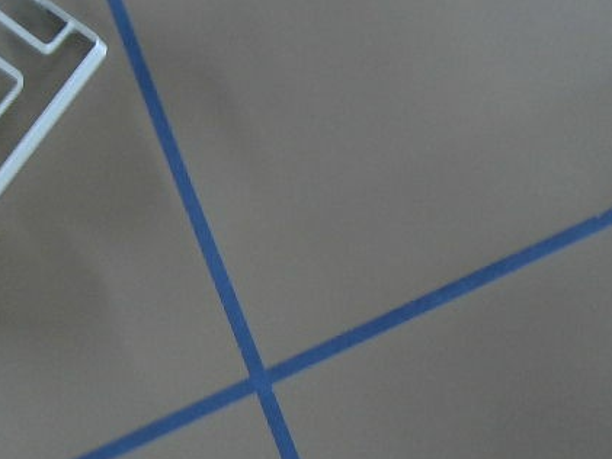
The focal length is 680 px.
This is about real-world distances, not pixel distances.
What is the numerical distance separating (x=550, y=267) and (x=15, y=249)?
0.339 metres

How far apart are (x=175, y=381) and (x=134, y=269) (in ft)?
0.244

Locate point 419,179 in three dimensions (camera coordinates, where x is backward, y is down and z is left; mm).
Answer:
(-430, -32, -73)

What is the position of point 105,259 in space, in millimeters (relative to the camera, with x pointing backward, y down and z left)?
(-443, 18, 126)

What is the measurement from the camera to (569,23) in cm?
43.5

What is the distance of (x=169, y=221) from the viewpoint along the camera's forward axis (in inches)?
17.42

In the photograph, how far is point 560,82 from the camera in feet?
1.409

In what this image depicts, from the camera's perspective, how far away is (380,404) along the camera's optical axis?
413 mm

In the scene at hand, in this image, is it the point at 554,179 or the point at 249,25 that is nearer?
the point at 554,179

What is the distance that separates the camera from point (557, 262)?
413mm

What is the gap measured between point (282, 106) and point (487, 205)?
149 millimetres

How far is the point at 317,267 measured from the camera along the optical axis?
0.428 m

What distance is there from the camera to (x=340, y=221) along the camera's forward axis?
0.431 m

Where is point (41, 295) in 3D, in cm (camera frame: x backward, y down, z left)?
(-44.4, 4.1, 16.5)

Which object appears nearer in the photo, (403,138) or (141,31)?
(403,138)

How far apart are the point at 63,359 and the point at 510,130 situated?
31.7 centimetres

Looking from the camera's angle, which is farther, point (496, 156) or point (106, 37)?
point (106, 37)

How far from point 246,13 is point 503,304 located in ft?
0.843

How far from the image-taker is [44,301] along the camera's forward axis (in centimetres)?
44.3

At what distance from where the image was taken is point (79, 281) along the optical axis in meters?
0.443
